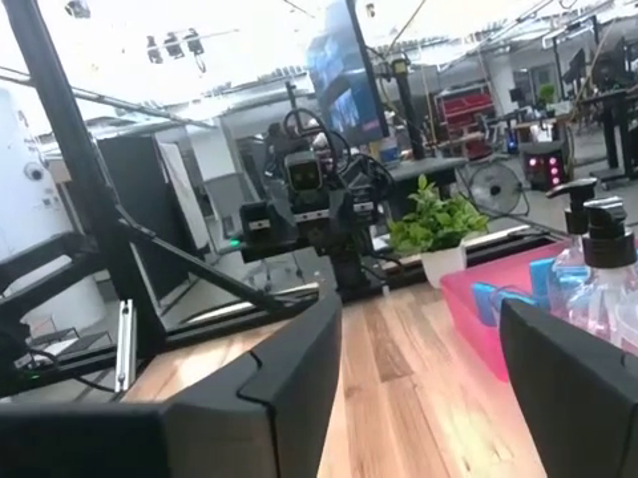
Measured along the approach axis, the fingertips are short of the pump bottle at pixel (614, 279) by 0.180 m.
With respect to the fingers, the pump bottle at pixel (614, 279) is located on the right.
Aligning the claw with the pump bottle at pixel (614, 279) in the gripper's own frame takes 0.155 m right and 0.077 m down.
